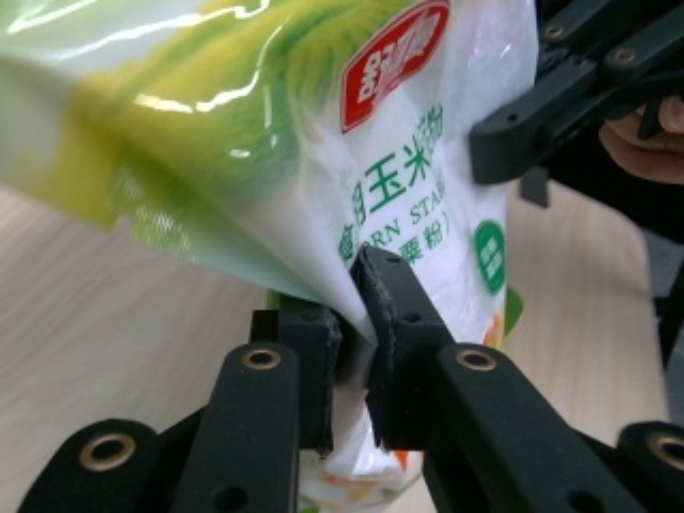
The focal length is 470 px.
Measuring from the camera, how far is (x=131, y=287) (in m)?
0.19

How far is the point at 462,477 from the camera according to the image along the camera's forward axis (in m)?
0.07

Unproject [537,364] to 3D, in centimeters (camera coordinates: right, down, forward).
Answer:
(9.5, 5.3, 23.7)

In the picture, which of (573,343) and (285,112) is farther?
(573,343)

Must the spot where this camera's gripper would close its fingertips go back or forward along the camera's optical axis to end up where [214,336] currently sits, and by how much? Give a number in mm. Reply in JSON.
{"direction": "forward", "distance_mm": 78}

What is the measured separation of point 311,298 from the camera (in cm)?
8.7

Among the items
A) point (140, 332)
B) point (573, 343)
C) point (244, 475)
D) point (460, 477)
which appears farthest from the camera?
point (573, 343)

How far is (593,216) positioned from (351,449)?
0.30 meters

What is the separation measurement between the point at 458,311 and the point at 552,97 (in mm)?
66

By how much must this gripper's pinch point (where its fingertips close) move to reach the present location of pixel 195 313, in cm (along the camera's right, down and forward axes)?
(-6.2, 1.7, 8.2)

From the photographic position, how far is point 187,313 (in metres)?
0.20

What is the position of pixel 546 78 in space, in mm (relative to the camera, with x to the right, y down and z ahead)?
(61, -53, 144)

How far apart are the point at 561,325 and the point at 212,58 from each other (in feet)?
0.80

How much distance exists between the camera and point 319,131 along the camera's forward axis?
0.08 meters

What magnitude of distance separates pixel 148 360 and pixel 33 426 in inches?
1.73

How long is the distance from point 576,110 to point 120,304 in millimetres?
179

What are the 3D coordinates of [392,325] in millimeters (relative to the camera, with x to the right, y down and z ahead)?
(8, 12, 79)

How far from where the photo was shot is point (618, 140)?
8.45 inches

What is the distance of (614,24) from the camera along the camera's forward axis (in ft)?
0.51

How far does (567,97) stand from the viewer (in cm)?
14.0

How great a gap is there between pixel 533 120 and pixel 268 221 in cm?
9.5

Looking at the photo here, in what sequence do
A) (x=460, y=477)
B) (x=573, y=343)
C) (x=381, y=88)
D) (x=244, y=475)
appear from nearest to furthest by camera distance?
(x=244, y=475) < (x=460, y=477) < (x=381, y=88) < (x=573, y=343)

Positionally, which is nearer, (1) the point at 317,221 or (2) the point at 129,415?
(1) the point at 317,221

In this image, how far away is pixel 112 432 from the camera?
0.06 meters

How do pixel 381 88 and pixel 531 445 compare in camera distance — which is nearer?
pixel 531 445

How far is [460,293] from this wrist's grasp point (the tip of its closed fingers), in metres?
0.04

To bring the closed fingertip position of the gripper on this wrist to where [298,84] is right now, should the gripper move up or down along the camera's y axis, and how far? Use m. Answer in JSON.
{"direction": "up", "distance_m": 0.036}
